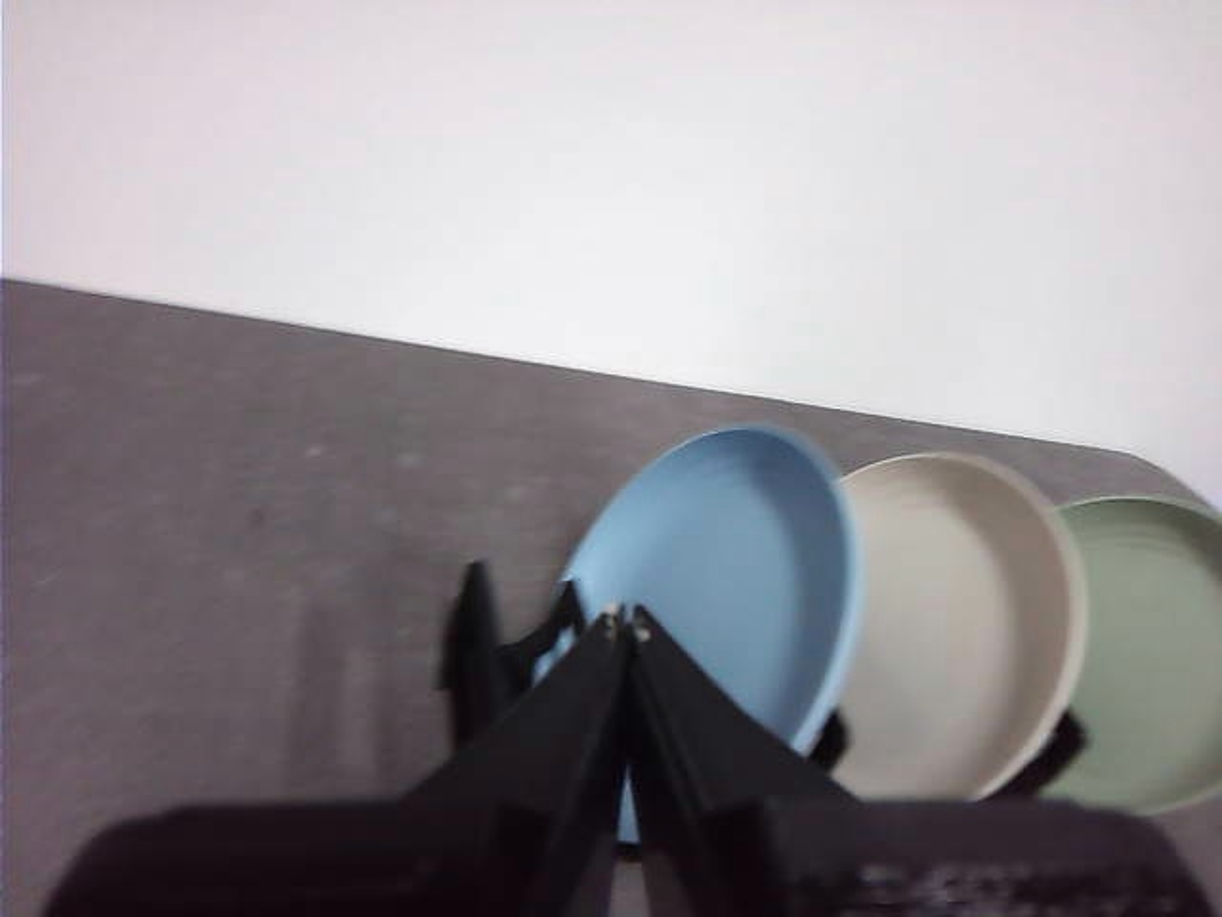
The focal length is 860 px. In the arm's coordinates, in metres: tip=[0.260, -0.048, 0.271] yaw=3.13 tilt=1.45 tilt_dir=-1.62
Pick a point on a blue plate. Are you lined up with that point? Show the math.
Blue plate: at (736, 554)
Where the gripper would land if lowered straight down: below the image
Gap right in the image ≈ 0.100 m
Gap up in the image ≈ 0.260 m
Image right, in the arm's axes = (cos(yaw), sin(yaw)) = (cos(3.13), sin(3.13)) = (-1.000, 0.012)
Image up, in the arm's axes = (-sin(yaw), cos(yaw)) = (-0.012, -1.000)
Move = gap right × image right + gap up × image up = 0.100 × (-1.000, 0.012) + 0.260 × (-0.012, -1.000) = (-0.103, -0.259) m
New position = tip + move = (0.260, -0.048) + (-0.103, -0.259) = (0.157, -0.307) m
Length of the move = √((-0.103)² + (-0.259)²) = 0.279 m
Lined up (within 0.02 m)? 0.279 ≥ 0.02, so no
